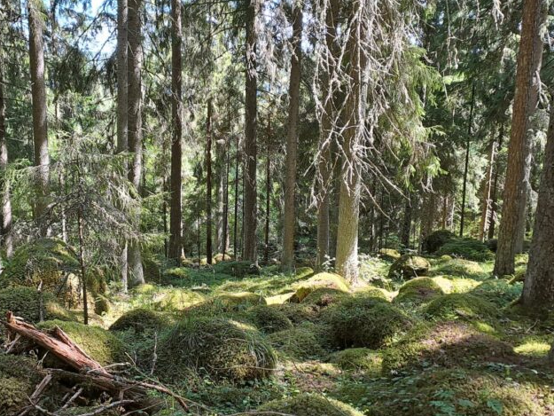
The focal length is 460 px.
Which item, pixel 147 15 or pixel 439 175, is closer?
pixel 147 15

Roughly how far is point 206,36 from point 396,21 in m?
8.13

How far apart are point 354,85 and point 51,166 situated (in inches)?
201

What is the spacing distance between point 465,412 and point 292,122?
33.3 feet

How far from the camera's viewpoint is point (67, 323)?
4933 millimetres

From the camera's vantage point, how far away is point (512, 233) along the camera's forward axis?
11.1m

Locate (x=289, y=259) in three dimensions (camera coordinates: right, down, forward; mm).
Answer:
(346, 1633, 14558)

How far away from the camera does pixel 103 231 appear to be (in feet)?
19.8

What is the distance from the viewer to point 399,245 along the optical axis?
24739mm

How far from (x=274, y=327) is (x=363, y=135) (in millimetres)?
3547

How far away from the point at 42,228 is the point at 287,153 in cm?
830

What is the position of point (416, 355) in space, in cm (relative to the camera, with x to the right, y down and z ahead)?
(145, 156, 501)

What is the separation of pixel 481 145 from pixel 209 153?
1651 centimetres

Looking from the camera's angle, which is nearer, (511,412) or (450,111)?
(511,412)

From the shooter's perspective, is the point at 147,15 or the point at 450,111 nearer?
the point at 147,15

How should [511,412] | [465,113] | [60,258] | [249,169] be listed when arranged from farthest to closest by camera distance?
[465,113] → [249,169] → [60,258] → [511,412]

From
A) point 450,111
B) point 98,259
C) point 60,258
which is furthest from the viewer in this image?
point 450,111

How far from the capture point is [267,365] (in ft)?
16.6

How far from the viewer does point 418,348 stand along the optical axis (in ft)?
16.7

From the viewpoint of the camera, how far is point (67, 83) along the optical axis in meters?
12.6

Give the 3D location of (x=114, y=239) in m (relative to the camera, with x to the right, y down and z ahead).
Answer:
(-2.27, 0.45, 6.16)

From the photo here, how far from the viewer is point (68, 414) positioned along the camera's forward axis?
3.65m

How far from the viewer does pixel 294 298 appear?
28.8 ft
